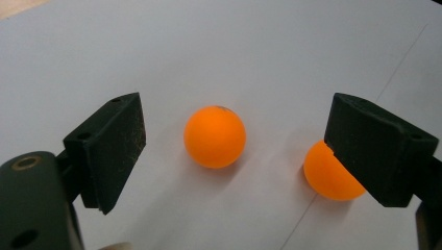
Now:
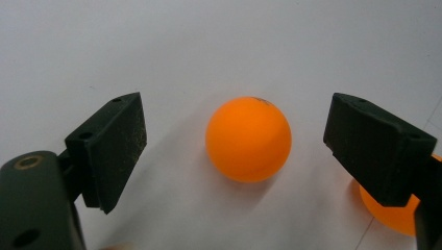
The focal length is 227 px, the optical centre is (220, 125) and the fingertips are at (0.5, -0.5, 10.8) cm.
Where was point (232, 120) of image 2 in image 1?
[201, 124]
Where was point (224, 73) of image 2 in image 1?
[202, 88]
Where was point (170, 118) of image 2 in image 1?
[159, 125]
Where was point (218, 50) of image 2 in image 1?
[197, 70]
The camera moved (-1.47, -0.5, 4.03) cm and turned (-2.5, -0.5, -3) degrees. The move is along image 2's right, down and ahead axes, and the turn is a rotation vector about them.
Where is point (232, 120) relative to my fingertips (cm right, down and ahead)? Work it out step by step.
Match in image 1: (201, 124)
Lens distortion: small
Corrected for the turn = (201, 124) rotated by (2.5, 0.5, 3) degrees = (203, 113)
Parallax in x = 203 - 232 = -29 px
Pixels from centre = 203 - 220 = -17 px
Depth = (focal length × move right - pixels from centre × move ahead) / parallax = (227 × (-1.47) - (-17) × 4.03) / (-29) = (-333.69 - (-68.51)) / (-29) = -265.18 / (-29) = 9.1 cm
Right of the camera = (x - centre x) × depth / focal length = (232 - 220) × 9.1 / 227 = 0.5 cm
Down from the camera = (y - centre y) × depth / focal length = (120 - 125) × 9.1 / 227 = -0.2 cm
From the fingertips = (right, down, depth) - fingertips = (0.5, -0.2, 9.1) - (0.5, -0.5, 10.8) = (0.0, 0.3, -1.7) cm
Would closing now pinch that exact spot? yes
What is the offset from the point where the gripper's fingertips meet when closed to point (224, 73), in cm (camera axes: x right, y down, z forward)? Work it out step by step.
Match in image 1: (202, 88)
Lens distortion: small
Corrected for the turn = (202, 88) rotated by (2.5, 0.5, 3) degrees = (206, 77)
Parallax in x = 206 - 224 = -18 px
Pixels from centre = 206 - 220 = -14 px
Depth = (focal length × move right - pixels from centre × move ahead) / parallax = (227 × (-1.47) - (-14) × 4.03) / (-18) = (-333.69 - (-56.42)) / (-18) = -277.27 / (-18) = 15.4 cm
Right of the camera = (x - centre x) × depth / focal length = (224 - 220) × 15.4 / 227 = 0.3 cm
Down from the camera = (y - centre y) × depth / focal length = (73 - 125) × 15.4 / 227 = -3.5 cm
From the fingertips = (right, down, depth) - fingertips = (0.3, -3.5, 15.4) - (0.5, -0.5, 10.8) = (-0.2, -3.0, 4.6) cm
Would closing now pinch that exact spot? no
